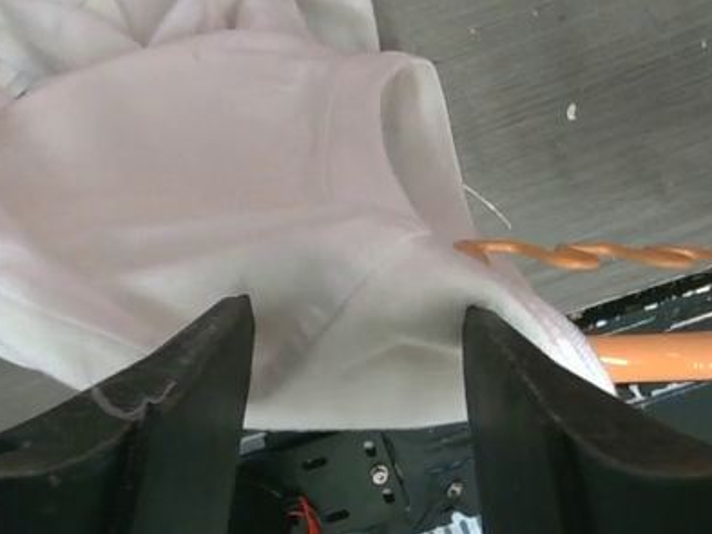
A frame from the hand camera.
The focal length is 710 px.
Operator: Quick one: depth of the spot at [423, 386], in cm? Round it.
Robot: 16 cm
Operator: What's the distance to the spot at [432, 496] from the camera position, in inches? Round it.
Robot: 18 in
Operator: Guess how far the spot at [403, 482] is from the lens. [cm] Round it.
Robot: 45 cm
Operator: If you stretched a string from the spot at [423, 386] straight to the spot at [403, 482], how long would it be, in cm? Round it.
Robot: 30 cm
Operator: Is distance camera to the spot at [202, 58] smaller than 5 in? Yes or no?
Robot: No
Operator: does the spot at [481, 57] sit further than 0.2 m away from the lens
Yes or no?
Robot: Yes
